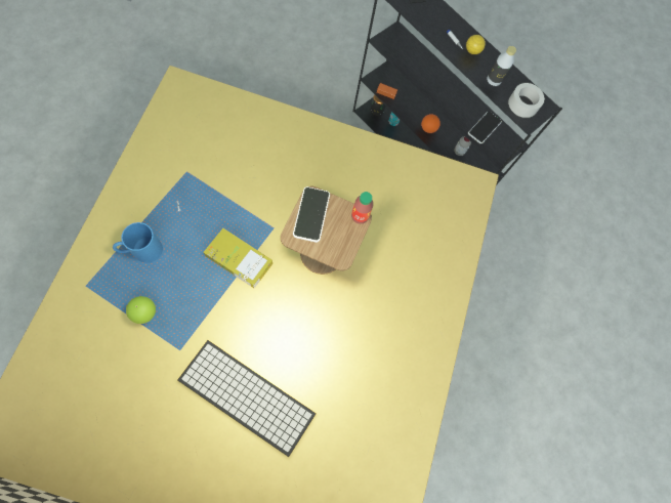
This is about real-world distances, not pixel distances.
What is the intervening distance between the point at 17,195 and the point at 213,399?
64.94 inches

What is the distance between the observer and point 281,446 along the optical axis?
1260 mm

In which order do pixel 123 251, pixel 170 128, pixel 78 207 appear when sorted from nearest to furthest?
pixel 123 251 → pixel 170 128 → pixel 78 207

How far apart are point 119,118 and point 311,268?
160.3cm

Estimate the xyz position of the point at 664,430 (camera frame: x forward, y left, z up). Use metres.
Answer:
(2.181, -1.507, -0.822)

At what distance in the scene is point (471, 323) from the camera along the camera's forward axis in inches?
89.50

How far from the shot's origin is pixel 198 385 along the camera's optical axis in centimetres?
129.3

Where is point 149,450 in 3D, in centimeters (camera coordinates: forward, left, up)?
(124.7, 47.6, -50.7)

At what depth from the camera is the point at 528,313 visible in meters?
2.31

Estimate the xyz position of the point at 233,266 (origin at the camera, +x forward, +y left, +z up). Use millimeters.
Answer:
(1388, 289, -44)

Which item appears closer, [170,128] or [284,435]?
[284,435]

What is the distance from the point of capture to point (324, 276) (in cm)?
144.2

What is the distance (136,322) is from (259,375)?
355 mm

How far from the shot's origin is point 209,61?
103.44 inches

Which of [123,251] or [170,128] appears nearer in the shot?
[123,251]

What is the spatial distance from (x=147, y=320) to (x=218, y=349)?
204mm

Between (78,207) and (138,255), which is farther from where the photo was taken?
(78,207)

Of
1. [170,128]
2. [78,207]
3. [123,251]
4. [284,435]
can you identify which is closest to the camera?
[284,435]

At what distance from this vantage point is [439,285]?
146.4cm

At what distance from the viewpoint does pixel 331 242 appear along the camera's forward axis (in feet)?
4.11

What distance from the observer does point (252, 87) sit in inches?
102.30

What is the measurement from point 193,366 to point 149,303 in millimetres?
204

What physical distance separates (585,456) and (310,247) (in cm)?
172.3
